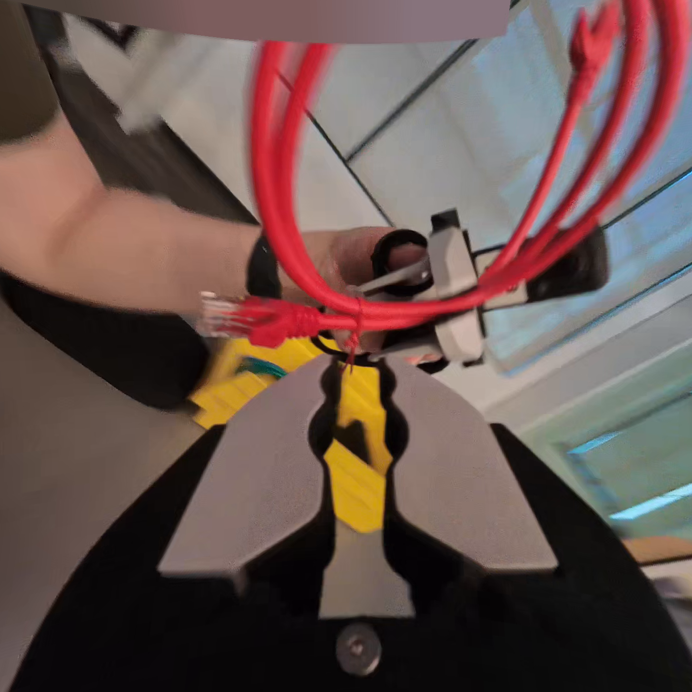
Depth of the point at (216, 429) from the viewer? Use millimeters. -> roughly 95 millimeters
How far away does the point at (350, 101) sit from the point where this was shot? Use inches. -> roughly 99.9 inches
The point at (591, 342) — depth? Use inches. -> roughly 128.3 inches
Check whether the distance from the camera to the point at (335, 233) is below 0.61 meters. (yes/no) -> yes
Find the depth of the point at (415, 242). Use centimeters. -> roughly 22.9 centimeters
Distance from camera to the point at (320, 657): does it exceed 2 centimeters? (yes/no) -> yes
